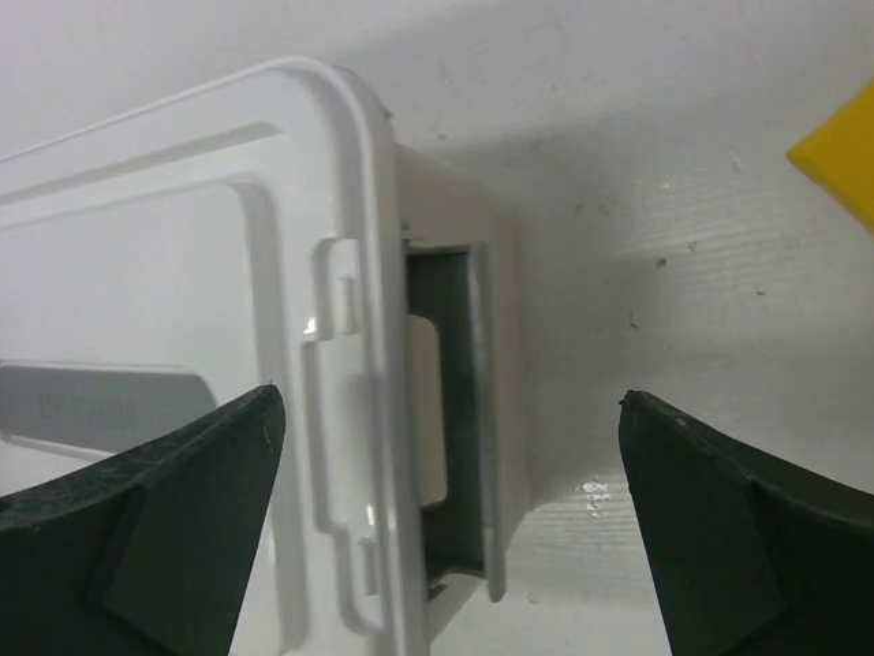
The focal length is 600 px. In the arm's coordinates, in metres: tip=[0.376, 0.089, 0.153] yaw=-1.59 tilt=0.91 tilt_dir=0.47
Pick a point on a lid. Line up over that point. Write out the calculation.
Lid: pixel (163, 258)
Where the gripper would land: (495, 384)
Gap right in the image: about -0.110 m
Gap up in the image: about 0.036 m
Image right, in the arm's axes = (cos(yaw), sin(yaw)) = (cos(-1.59), sin(-1.59)) = (-0.019, -1.000)
Image up, in the arm's axes = (-sin(yaw), cos(yaw)) = (1.000, -0.019)
Move = gap right * image right + gap up * image up = -0.110 * (-0.019, -1.000) + 0.036 * (1.000, -0.019) = (0.038, 0.109) m
Goal = tip + move = (0.376, 0.089) + (0.038, 0.109) = (0.414, 0.198) m
Distance to move = sqrt(0.038^2 + 0.109^2) = 0.115 m
Lined up before moving (within 0.02 m)? 0.115 >= 0.02, so no
